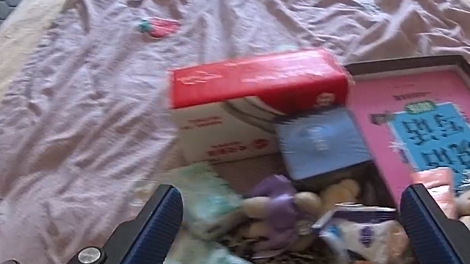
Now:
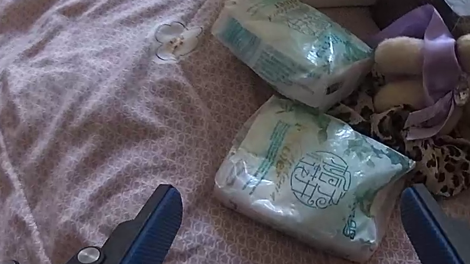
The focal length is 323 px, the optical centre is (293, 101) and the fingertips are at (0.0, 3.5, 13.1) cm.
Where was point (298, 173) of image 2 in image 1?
out of view
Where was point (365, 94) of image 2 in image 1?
[242, 228]
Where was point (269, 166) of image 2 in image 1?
out of view
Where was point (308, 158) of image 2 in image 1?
out of view
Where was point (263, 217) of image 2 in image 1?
out of view
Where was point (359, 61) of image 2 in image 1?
[230, 213]
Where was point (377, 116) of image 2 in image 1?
[244, 242]
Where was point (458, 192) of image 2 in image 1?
out of view
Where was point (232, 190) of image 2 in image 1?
out of view
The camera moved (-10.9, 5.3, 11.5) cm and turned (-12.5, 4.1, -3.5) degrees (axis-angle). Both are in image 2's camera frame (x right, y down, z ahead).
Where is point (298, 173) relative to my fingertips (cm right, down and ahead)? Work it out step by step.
Match in image 1: out of view, so can't triangulate
Estimated depth: about 13.3 cm
Right of the camera = (x - centre x) * depth / focal length = (298 - 293) * 13.3 / 323 = 0.2 cm
Down from the camera = (y - centre y) * depth / focal length = (173 - 101) * 13.3 / 323 = 3.0 cm
From the fingertips = (right, down, depth) - fingertips = (0.2, 3.0, 13.3) - (0.0, 3.5, 13.1) = (0.2, -0.5, 0.2) cm
If I closed now, would that point be between the fingertips? yes
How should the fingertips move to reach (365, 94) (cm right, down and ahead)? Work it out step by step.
Match in image 1: (242, 228)
Lens distortion: small
With the camera's turn undone = (242, 228) rotated by (12.5, -4.1, 3.5) degrees = (216, 149)
Parallax in x = 216 - 365 = -149 px
Pixels from centre = 216 - 293 = -77 px
Depth = (focal length * move right - pixels from centre * move ahead) / parallax = (323 * (-10.9) - (-77) * 11.5) / (-149) = (-3520.7 - (-885.5)) / (-149) = -2635.2 / (-149) = 17.7 cm
Right of the camera = (x - centre x) * depth / focal length = (365 - 293) * 17.7 / 323 = 3.9 cm
Down from the camera = (y - centre y) * depth / focal length = (94 - 101) * 17.7 / 323 = -0.4 cm
From the fingertips = (right, down, depth) - fingertips = (3.9, -0.4, 17.7) - (0.0, 3.5, 13.1) = (3.9, -3.9, 4.6) cm
If I closed now, would that point be between the fingertips? no
